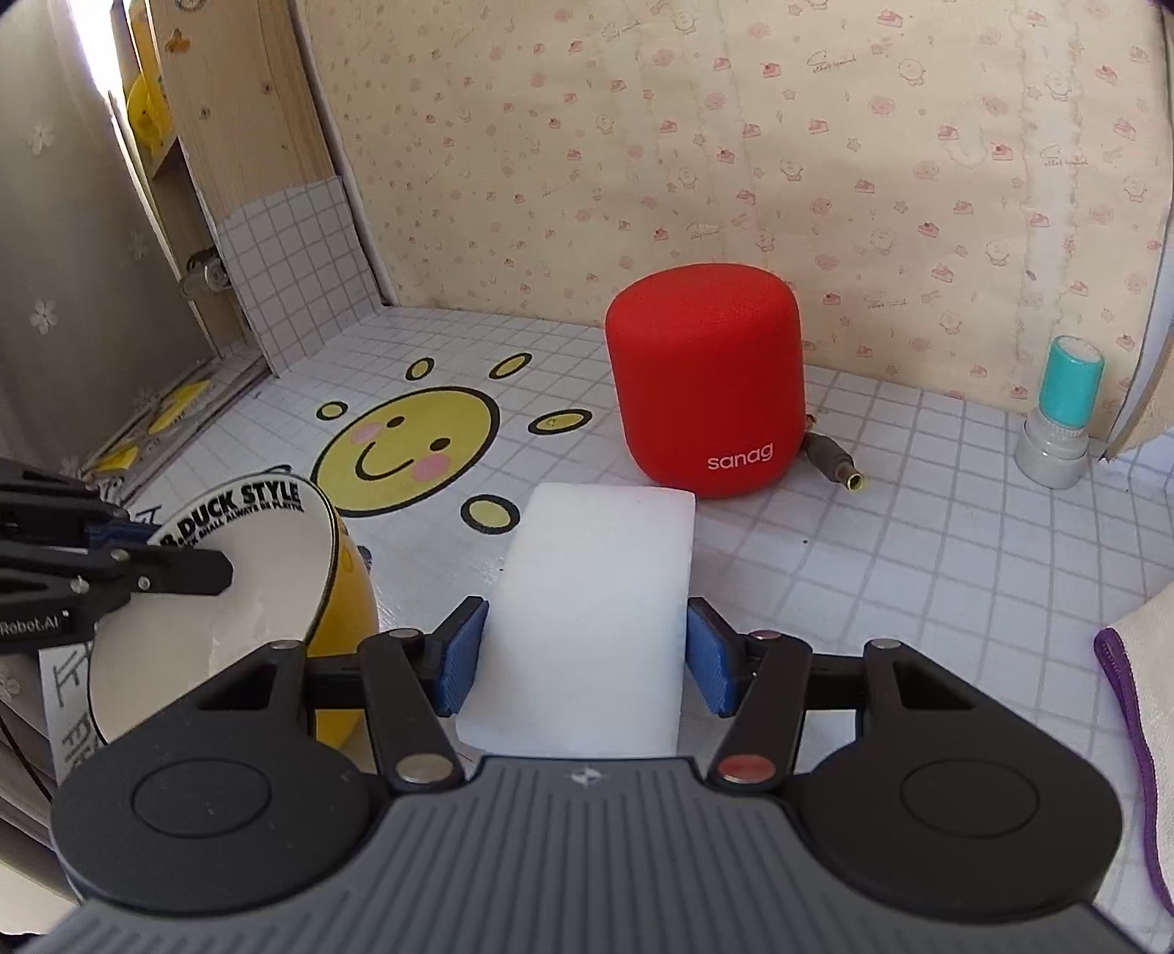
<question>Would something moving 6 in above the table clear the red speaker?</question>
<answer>Yes</answer>
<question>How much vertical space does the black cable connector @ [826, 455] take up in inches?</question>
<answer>About 0.8 in</answer>
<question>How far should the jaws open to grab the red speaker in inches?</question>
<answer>About 2.8 in</answer>
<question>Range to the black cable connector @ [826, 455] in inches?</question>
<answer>About 8.1 in</answer>
